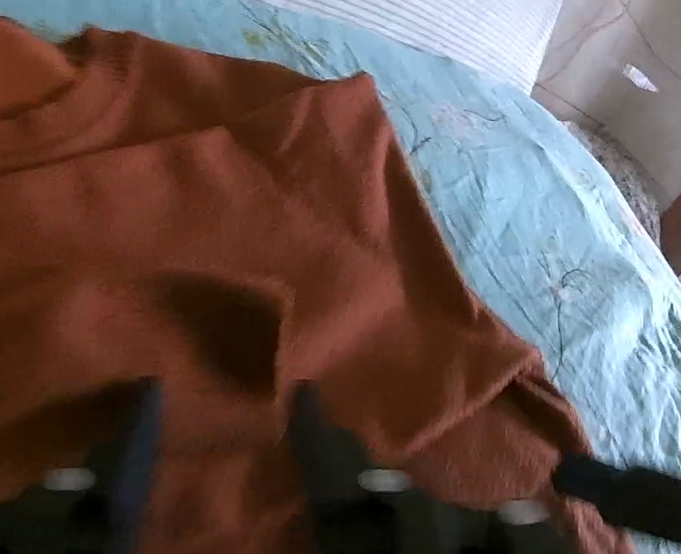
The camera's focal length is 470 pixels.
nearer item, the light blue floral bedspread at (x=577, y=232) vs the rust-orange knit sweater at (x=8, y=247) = The rust-orange knit sweater.
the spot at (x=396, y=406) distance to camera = 168 millimeters.
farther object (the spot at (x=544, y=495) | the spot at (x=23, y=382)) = The spot at (x=544, y=495).
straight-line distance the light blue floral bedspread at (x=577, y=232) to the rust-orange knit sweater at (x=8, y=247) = 422 millimeters.
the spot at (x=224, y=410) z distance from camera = 139 millimeters.
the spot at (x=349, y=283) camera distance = 194 millimeters.
